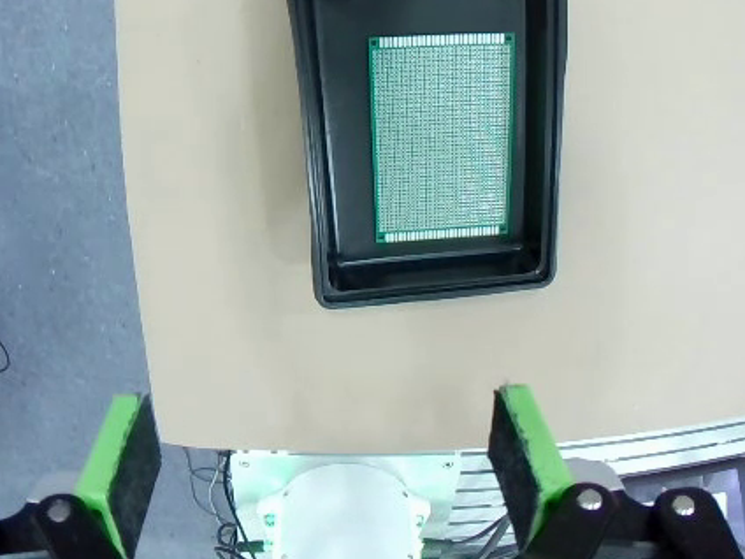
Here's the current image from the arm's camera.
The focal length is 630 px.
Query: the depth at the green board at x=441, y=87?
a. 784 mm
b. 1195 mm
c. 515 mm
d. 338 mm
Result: d. 338 mm
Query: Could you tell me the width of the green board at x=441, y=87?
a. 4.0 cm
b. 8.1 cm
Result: b. 8.1 cm
